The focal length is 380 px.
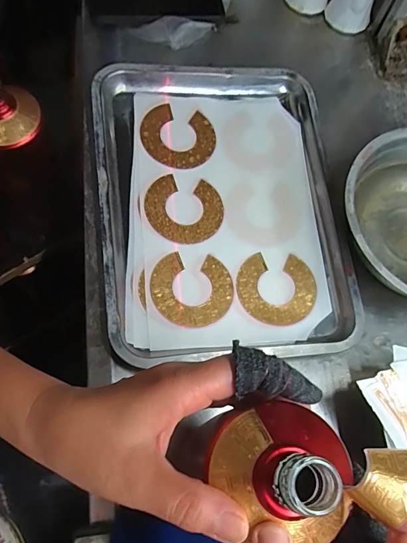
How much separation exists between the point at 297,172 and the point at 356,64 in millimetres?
212

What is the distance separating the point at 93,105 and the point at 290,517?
440 millimetres

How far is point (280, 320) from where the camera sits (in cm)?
39.6

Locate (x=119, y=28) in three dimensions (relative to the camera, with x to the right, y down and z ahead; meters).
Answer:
(-0.102, -0.281, 0.536)

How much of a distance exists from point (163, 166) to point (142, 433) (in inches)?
13.27

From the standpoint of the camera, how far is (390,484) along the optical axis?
0.508 ft

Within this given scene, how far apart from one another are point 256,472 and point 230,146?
1.291 ft

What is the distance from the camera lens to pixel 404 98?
0.570 meters

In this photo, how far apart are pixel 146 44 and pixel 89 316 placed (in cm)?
34.2

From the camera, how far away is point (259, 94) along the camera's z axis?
516 mm

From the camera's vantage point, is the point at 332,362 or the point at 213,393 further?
the point at 332,362

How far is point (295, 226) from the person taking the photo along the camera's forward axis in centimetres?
44.6

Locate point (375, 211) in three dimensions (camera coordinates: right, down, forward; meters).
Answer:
(0.197, -0.061, 0.472)

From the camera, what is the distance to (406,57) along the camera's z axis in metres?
0.588

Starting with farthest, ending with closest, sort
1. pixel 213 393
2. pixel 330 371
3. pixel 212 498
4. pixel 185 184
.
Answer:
pixel 185 184 > pixel 330 371 > pixel 213 393 > pixel 212 498

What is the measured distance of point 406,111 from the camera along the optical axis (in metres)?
0.563

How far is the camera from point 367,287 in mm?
425

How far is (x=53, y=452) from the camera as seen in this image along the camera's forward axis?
0.582ft

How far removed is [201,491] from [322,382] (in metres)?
0.256

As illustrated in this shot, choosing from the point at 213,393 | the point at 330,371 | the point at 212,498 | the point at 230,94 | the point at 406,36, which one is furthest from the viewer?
the point at 406,36

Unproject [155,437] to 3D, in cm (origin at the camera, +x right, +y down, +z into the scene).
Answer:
(-2.4, 8.5, 17.9)

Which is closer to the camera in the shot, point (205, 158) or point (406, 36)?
point (205, 158)

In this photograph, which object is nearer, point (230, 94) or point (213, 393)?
point (213, 393)
